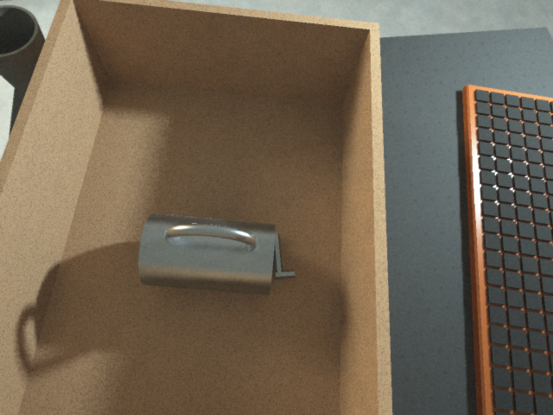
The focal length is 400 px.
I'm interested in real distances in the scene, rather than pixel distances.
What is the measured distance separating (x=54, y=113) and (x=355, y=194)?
0.285 meters

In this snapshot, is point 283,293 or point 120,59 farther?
point 120,59

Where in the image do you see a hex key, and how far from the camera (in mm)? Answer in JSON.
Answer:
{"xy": [279, 262], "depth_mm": 407}

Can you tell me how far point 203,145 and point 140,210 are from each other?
101mm

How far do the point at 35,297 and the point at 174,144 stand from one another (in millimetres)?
206

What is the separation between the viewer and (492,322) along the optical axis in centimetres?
39.5

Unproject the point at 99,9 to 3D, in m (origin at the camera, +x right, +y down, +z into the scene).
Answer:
(-0.170, -0.190, 0.386)

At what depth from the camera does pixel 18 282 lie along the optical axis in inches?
13.04

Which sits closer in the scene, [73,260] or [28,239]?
[28,239]

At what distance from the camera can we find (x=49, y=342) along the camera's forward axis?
1.217 ft

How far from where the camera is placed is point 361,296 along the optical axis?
12.91 inches

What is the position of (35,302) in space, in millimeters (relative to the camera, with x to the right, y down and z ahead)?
(-216, 85, 360)

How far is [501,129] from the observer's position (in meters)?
0.478

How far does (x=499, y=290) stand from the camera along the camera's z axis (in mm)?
404

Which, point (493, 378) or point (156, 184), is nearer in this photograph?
point (493, 378)

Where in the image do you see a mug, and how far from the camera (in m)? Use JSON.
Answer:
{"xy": [206, 254], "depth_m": 0.345}

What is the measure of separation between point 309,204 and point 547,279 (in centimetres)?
25.5

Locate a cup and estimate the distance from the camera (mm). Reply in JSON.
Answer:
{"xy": [15, 38], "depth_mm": 439}

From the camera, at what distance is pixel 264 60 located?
43.3 centimetres

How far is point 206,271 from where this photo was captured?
347 mm
